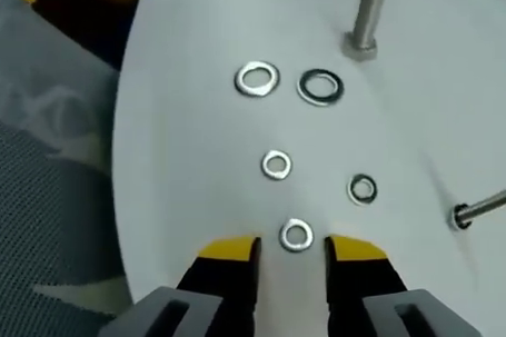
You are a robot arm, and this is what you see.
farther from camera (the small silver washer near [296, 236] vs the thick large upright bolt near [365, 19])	The thick large upright bolt
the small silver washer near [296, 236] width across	2.0 cm
